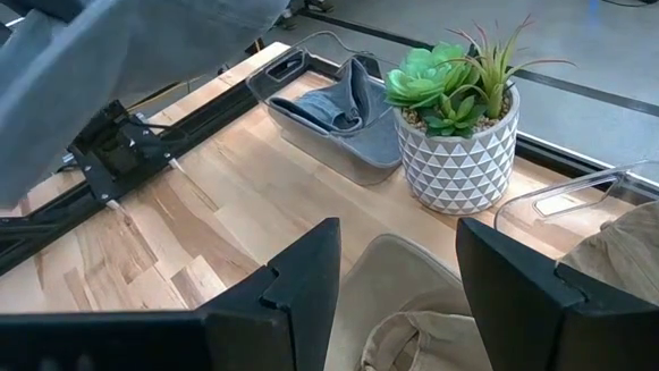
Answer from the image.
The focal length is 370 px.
Input: find the forward offset of the cloth at (653, 254) from the fingertips along the approach axis
Output: 16.5 centimetres
Input: Which side of the fingers is the cloth at (653, 254) on, and how far over?
Output: 22.8 centimetres right
Input: Work out how far the gripper fingertips are from the potted succulent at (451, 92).
Output: 28.0 centimetres
